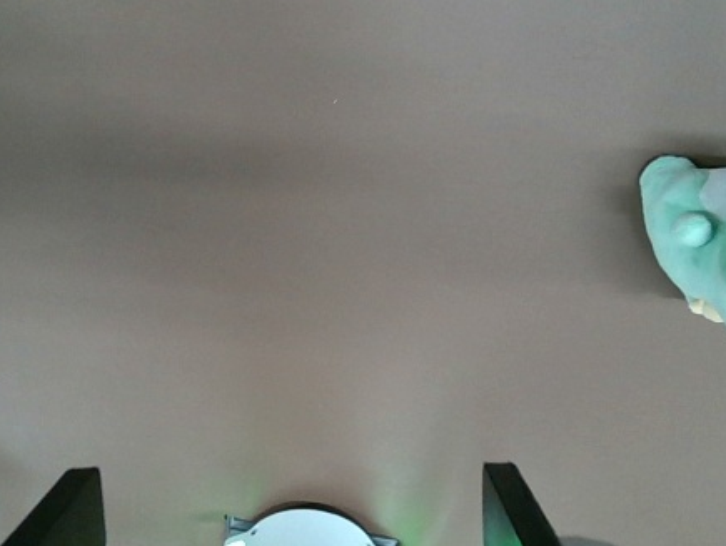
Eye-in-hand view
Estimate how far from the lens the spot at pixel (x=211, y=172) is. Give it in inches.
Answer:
20.1in, roughly.
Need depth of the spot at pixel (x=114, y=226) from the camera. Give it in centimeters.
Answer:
About 53.6cm from the camera.
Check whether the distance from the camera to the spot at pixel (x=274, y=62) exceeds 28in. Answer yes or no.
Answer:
No.
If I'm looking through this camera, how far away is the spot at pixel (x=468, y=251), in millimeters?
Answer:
The spot at pixel (x=468, y=251) sits about 540mm away.
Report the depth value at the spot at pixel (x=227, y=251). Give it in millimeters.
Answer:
It's 546mm away.
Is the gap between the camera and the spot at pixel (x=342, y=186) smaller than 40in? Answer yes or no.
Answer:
Yes.
